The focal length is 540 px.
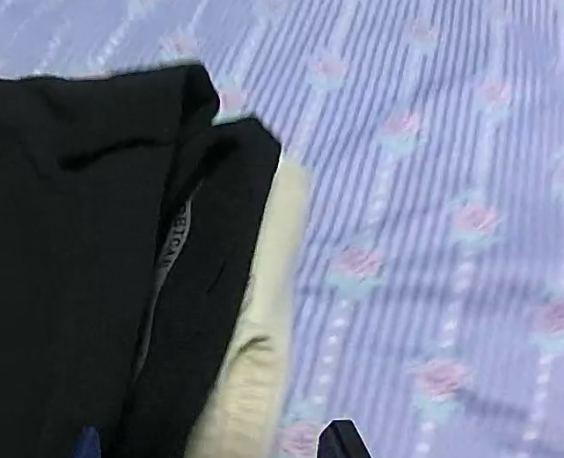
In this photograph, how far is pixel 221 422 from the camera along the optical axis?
7.36 inches

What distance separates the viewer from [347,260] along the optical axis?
0.808ft

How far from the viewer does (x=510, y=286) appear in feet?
0.744

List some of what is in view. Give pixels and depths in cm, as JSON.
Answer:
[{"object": "cream garment", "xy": [245, 384], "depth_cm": 19.7}]

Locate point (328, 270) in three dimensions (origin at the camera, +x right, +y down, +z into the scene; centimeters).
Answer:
(2.1, 1.8, 24.5)

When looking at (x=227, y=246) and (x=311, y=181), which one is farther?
(x=311, y=181)

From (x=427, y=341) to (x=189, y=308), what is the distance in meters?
0.103

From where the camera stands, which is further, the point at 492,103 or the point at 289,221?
the point at 492,103

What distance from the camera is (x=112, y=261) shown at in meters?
0.191

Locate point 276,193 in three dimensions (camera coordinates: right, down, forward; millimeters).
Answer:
(-2, -15, 231)

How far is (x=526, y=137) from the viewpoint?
10.71 inches

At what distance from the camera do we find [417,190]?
26.2 cm

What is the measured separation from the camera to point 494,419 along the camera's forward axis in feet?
0.661

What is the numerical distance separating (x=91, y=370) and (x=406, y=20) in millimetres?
275

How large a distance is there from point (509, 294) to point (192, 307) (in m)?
0.138

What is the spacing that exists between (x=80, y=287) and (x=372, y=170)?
154 mm

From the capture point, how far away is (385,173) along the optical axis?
0.270m

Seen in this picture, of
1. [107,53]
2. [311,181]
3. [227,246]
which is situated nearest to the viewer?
[227,246]
